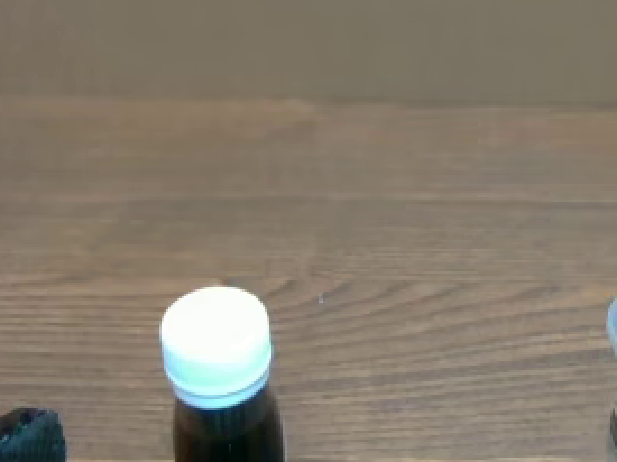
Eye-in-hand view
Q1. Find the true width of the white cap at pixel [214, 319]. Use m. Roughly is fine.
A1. ~0.03 m

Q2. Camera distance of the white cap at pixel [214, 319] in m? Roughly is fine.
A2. ~0.20 m

